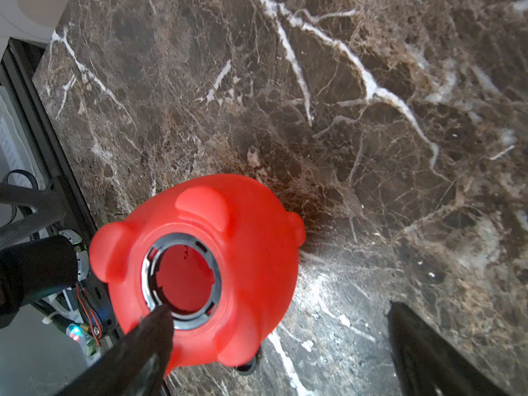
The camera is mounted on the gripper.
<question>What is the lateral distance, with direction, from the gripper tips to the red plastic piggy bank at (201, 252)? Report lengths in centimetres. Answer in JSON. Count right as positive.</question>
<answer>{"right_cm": -3.8}</answer>
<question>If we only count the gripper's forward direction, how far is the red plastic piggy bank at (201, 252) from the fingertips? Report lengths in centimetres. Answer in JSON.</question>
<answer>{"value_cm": 2.4}</answer>
